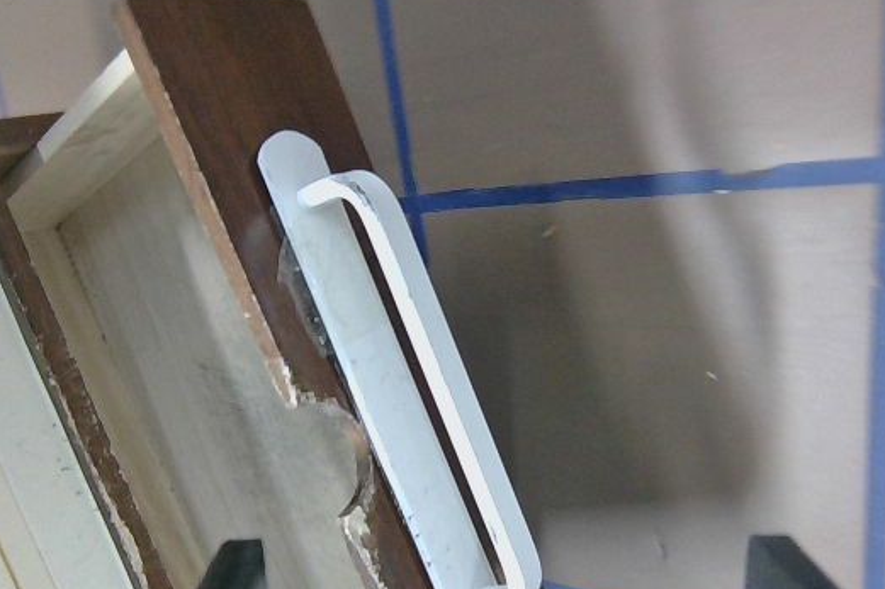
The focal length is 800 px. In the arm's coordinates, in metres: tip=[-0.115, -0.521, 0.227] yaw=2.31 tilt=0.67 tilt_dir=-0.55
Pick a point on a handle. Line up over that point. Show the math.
Handle: at (434, 443)
Where the gripper would land: (822, 282)
Error right in the picture ≈ -0.079 m
Error up in the picture ≈ -0.032 m
Picture right, in the arm's axes = (cos(yaw), sin(yaw)) = (cos(2.31), sin(2.31)) = (-0.674, 0.739)
Picture up, in the arm's axes = (-sin(yaw), cos(yaw)) = (-0.739, -0.674)
Move = error right × picture right + error up × picture up = -0.079 × (-0.674, 0.739) + (-0.032) × (-0.739, -0.674) = (0.077, -0.037) m
Goal = tip + move = (-0.115, -0.521) + (0.077, -0.037) = (-0.038, -0.558) m
Distance to move = √(0.077² + (-0.037)²) = 0.085 m
Lined up to begin with (within 0.02 m)? 0.085 ≥ 0.02, so no
